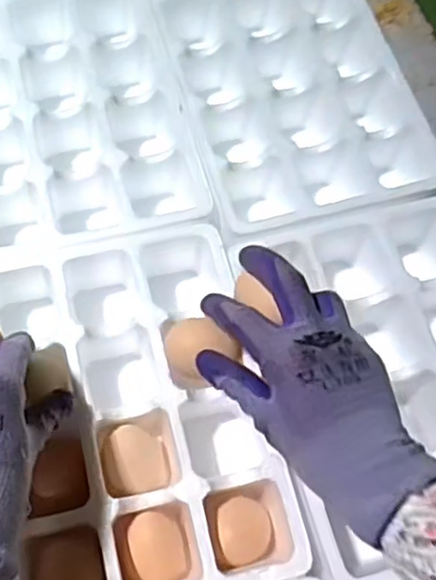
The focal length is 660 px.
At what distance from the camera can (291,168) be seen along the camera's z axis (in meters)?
0.523

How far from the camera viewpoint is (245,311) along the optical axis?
0.405m

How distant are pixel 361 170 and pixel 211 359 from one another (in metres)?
0.230

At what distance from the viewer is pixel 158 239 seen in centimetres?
48.7

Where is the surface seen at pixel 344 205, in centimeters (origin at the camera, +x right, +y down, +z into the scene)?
(9.7, -6.5, 51.8)

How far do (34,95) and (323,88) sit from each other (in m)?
0.242

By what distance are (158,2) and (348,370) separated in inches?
14.50

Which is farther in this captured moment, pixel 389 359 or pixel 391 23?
pixel 391 23

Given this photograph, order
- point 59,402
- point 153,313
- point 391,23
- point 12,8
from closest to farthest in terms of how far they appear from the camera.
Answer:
point 59,402, point 153,313, point 12,8, point 391,23

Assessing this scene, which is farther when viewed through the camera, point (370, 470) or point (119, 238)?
point (119, 238)

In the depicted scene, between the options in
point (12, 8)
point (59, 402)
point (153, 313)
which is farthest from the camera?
point (12, 8)

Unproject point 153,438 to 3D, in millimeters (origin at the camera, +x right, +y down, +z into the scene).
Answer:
(-47, 107, 482)

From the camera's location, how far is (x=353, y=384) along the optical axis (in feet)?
1.224

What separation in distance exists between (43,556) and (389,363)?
30.0 centimetres

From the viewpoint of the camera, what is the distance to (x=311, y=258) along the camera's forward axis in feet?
1.629

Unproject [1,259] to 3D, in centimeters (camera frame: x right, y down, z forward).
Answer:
(-15.7, -2.2, 46.7)

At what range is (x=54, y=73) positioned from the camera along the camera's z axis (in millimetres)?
530

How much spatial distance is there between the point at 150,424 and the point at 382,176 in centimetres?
30.0

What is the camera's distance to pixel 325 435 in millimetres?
361

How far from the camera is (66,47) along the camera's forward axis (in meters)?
0.528

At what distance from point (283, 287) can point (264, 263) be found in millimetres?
22

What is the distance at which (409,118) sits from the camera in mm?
556
